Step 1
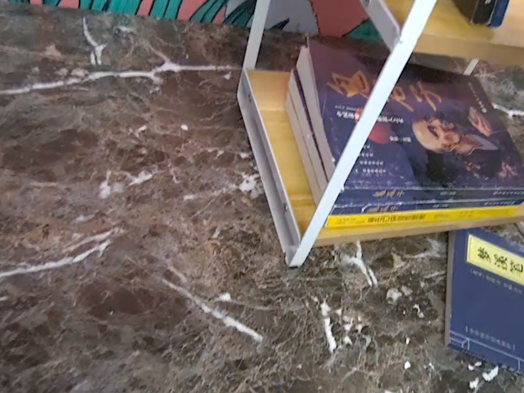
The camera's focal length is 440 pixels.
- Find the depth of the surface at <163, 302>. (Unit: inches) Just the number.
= 13.2
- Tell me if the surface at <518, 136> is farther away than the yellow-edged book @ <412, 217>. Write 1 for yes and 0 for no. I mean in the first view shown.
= 1
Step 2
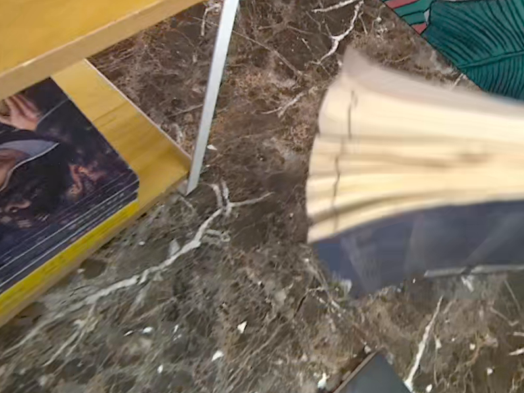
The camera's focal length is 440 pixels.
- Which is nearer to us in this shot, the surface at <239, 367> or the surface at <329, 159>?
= surface at <329, 159>
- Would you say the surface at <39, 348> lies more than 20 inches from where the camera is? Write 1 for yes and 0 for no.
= 0
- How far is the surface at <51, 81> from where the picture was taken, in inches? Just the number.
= 13.1
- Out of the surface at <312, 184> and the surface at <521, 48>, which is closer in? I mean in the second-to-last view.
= surface at <521, 48>
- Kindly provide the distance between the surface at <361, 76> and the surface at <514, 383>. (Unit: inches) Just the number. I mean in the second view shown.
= 15.6
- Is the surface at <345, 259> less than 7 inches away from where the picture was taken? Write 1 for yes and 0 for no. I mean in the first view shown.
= 0
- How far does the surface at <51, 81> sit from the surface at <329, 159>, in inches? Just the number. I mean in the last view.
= 10.2
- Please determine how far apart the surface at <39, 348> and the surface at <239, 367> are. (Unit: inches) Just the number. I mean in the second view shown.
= 5.3
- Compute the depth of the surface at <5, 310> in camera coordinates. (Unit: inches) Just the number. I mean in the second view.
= 12.1
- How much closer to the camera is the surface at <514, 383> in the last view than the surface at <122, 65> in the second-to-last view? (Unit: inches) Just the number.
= 3.7
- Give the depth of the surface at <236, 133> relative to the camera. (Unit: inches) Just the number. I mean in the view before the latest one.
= 18.1
